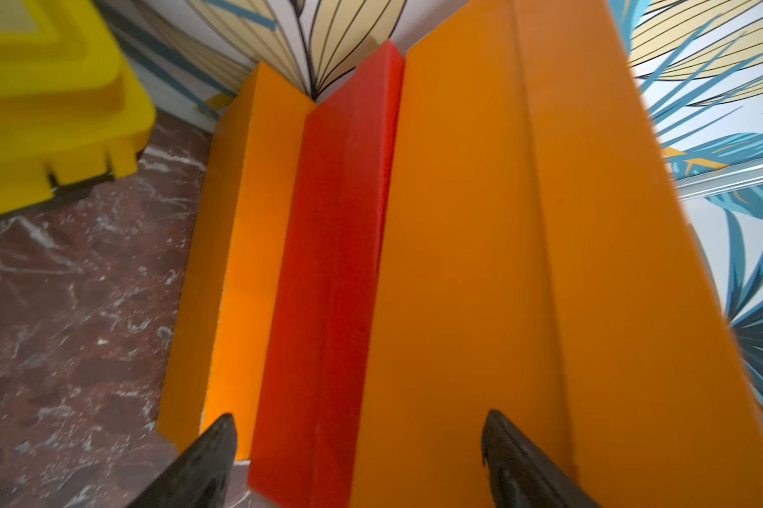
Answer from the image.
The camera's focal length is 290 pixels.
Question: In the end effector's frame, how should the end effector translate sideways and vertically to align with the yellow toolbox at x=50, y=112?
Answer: Left: 143 mm and up: 84 mm

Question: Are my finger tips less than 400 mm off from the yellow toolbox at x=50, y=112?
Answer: Yes

